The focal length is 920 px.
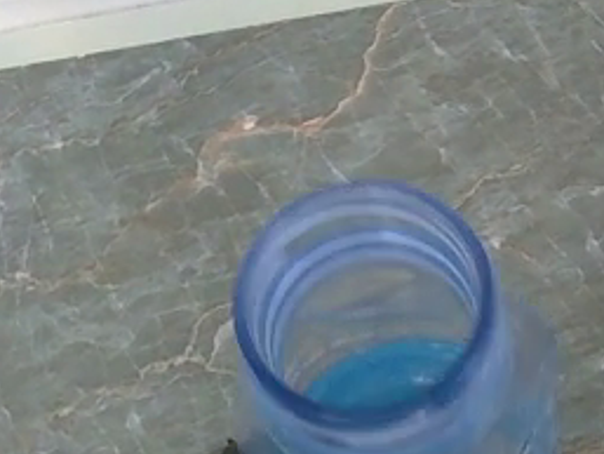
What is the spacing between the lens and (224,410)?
0.322 m

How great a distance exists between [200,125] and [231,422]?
117 millimetres

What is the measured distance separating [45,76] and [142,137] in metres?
0.048

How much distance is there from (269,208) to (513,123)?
98 millimetres

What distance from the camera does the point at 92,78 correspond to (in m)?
0.383

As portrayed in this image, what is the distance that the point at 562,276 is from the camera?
32.4 centimetres

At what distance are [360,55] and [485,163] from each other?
67 mm

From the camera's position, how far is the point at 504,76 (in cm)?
36.0

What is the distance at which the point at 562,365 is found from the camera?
0.311m

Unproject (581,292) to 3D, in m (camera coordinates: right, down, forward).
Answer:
(0.100, 0.023, 0.321)

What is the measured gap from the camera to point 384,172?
35.0cm

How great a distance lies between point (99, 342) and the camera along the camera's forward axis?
338 mm

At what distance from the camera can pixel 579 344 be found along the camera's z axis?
313 millimetres

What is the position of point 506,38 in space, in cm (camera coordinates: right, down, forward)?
(8.1, -7.4, 36.7)

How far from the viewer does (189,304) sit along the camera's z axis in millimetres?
339

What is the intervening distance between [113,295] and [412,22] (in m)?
0.157

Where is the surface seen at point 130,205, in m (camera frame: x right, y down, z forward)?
(-0.062, -0.007, 0.358)
